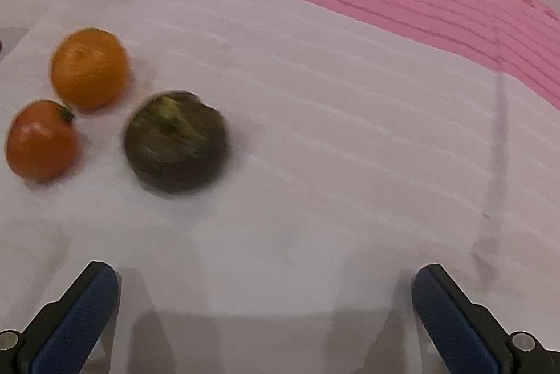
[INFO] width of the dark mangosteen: 3.9cm
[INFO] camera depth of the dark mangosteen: 11.5cm
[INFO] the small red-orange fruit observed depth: 11.5cm
